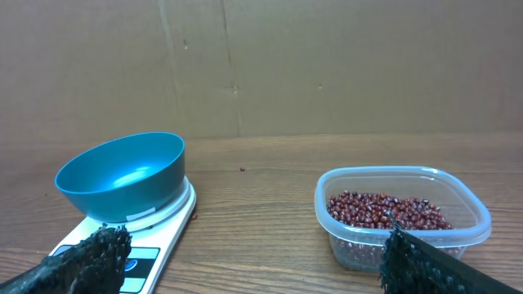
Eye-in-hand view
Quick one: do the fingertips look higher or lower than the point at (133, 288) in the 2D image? higher
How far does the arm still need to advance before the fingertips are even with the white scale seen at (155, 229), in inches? ~7.7 in
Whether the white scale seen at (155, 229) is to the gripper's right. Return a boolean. false
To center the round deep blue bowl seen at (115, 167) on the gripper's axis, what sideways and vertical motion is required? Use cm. left by 23.5 cm, then down by 13.7 cm
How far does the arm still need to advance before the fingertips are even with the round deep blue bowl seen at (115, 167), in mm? ~301 mm
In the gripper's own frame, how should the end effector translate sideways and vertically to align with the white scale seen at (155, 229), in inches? left by 5.4 in, then down by 6.8 in
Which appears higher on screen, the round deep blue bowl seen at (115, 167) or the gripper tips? the round deep blue bowl seen at (115, 167)
